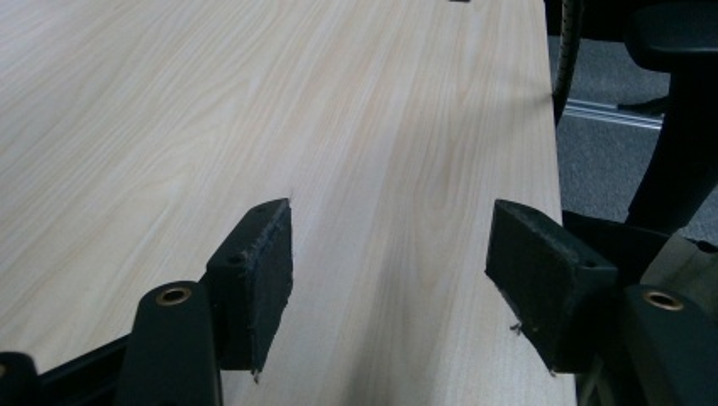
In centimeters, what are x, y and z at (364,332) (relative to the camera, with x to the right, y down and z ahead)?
(0.3, 6.2, 17.6)

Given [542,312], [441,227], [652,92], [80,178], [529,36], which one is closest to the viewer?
[542,312]

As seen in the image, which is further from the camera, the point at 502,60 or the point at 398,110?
the point at 502,60

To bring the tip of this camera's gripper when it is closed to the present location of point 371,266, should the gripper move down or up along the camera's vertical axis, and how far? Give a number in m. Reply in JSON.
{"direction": "down", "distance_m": 0.026}

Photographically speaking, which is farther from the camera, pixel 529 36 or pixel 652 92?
pixel 652 92

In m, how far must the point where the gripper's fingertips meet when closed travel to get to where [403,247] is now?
0.093

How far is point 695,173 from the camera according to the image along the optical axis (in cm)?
39.7

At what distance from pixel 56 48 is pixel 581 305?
0.442m

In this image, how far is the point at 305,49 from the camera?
1.066 ft

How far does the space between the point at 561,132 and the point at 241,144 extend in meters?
1.254

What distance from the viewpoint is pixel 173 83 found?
0.297m

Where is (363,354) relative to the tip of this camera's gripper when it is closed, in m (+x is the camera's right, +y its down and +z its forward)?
(-0.008, 0.063, 0.057)

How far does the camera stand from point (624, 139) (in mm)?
1206

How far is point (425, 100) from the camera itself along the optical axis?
0.280 metres

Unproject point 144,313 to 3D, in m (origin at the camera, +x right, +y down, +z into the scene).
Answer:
(-0.036, 0.019, 0.062)

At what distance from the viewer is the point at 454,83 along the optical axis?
11.54 inches

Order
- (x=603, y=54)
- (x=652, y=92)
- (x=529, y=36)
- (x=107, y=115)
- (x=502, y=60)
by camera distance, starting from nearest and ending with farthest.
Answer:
(x=107, y=115) → (x=502, y=60) → (x=529, y=36) → (x=652, y=92) → (x=603, y=54)

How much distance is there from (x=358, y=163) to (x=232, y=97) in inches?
4.75

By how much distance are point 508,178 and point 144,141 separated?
0.815 feet

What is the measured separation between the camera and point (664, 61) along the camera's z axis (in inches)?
11.89

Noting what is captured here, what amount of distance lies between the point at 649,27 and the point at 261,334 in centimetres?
40.0

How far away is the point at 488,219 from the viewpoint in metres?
0.214

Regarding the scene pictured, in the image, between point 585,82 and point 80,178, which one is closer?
point 80,178

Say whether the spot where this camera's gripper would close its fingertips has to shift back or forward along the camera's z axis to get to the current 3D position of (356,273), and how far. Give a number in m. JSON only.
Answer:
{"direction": "forward", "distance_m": 0.081}

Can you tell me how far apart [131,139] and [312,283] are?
17.5cm

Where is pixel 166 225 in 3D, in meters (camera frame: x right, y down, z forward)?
(-0.113, 0.013, 0.214)

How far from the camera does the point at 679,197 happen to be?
16.59 inches
